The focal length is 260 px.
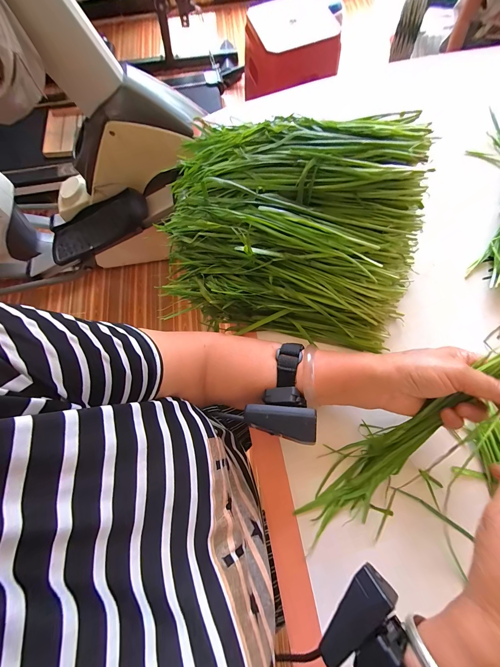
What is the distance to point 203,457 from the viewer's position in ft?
0.732

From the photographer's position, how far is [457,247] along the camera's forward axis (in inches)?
14.12

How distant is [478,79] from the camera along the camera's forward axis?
18.00 inches

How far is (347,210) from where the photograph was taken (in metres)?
0.292

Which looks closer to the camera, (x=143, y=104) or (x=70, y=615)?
(x=70, y=615)

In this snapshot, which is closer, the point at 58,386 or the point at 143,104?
the point at 58,386

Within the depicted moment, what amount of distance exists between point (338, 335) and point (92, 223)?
85.8cm

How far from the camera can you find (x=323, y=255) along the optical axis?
11.38 inches

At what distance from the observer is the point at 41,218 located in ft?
3.925

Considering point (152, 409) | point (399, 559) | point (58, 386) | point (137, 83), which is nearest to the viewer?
point (58, 386)

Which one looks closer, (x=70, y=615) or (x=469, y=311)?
(x=70, y=615)

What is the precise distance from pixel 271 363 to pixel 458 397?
7.24 inches

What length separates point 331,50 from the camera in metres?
1.026

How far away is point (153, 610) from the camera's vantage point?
157 millimetres

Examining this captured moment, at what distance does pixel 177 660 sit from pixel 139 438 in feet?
0.405

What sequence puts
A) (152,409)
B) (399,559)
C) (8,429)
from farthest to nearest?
1. (399,559)
2. (152,409)
3. (8,429)

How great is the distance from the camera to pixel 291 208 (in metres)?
0.298

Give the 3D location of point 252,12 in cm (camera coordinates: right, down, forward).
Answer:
(0.8, -124.2, 101.0)

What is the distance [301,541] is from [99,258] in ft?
3.925

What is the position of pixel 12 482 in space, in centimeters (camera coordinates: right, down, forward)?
(-11.4, 7.2, 12.5)

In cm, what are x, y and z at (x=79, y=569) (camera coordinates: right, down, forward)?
(-9.2, 12.8, 14.1)

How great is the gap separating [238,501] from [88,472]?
0.599 feet

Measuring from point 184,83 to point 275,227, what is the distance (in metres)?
1.717
